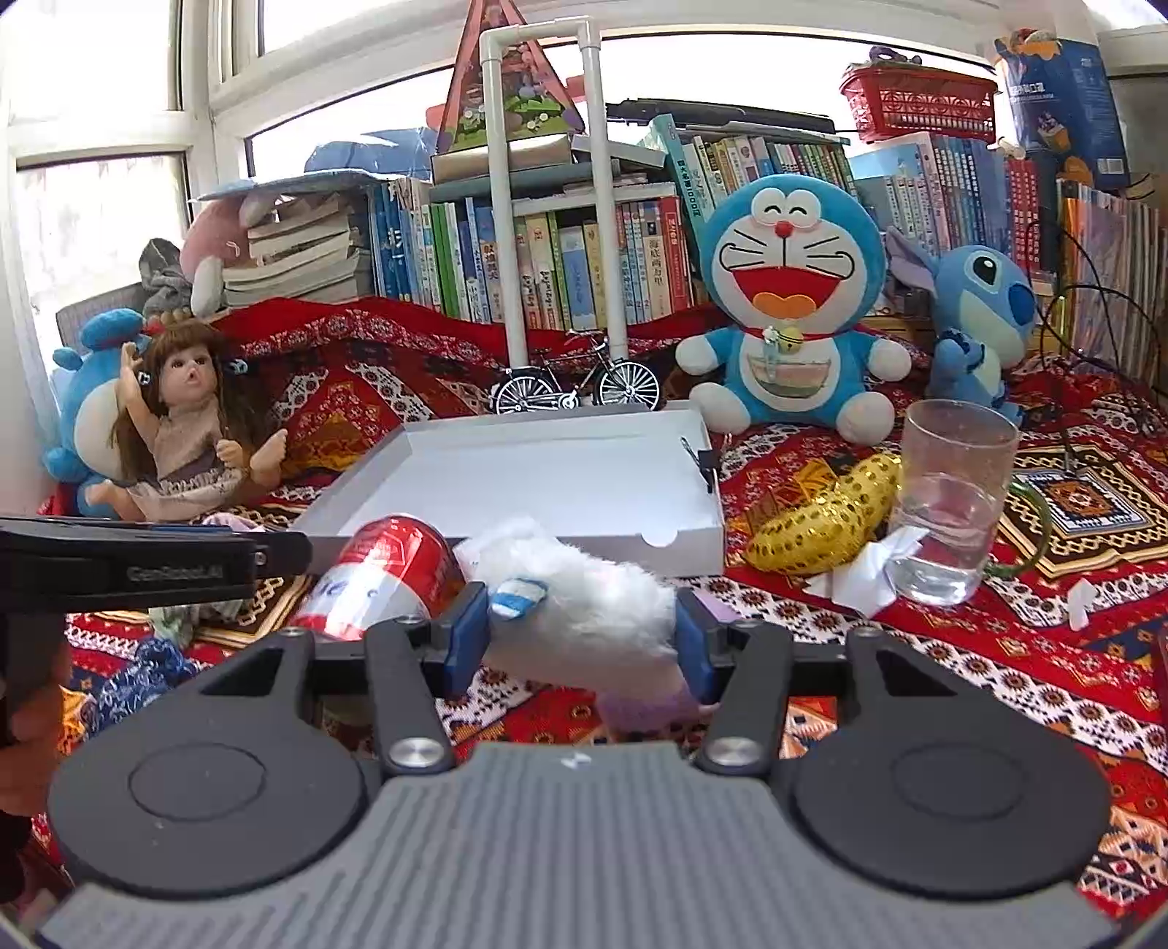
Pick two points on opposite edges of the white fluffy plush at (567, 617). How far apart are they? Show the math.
Real span ≈ 3.7 cm
Edge pixels: (555, 683), (580, 550)
Span in the image = √((580 - 555)² + (683 - 550)²) = 135 px
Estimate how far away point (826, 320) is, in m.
0.430
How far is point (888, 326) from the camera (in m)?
0.538
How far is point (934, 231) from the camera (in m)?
0.499
